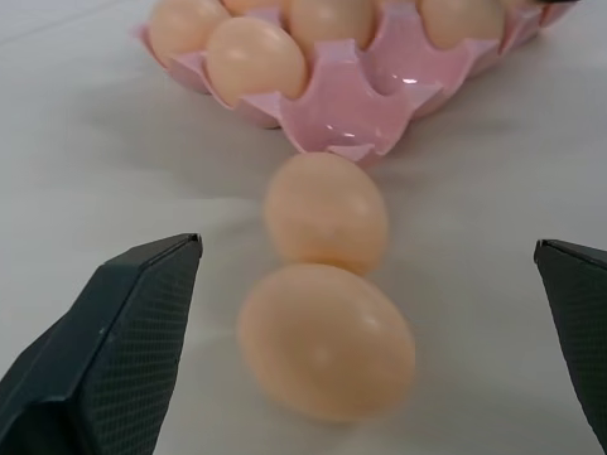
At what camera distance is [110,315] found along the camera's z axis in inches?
2.64

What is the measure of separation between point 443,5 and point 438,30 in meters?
0.012

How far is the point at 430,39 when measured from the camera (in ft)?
0.785

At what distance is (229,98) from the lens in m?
0.220

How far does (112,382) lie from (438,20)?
0.224 meters

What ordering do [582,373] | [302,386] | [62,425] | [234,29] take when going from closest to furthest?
[62,425] → [582,373] → [302,386] → [234,29]

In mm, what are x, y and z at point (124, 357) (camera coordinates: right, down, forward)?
(-24, 17, 67)

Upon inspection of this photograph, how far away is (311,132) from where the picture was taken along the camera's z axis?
8.61 inches

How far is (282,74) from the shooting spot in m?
0.209

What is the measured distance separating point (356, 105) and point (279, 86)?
1.33 inches

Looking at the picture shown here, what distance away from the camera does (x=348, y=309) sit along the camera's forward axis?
0.123 m

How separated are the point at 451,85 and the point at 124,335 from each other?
0.603 feet

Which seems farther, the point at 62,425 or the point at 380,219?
the point at 380,219

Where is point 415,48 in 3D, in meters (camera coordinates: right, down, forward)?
(0.054, -0.086, 0.234)

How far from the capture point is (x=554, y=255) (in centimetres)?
9.5

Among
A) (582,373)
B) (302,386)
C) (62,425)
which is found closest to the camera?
(62,425)

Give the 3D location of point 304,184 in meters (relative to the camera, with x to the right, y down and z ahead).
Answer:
(0.000, -0.013, 0.155)

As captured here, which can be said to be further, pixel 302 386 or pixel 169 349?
pixel 302 386

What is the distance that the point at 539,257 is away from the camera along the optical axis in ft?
0.332

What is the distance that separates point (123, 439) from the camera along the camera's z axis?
6.8cm

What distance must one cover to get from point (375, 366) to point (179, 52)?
18.3 centimetres

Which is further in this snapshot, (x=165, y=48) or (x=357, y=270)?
(x=165, y=48)
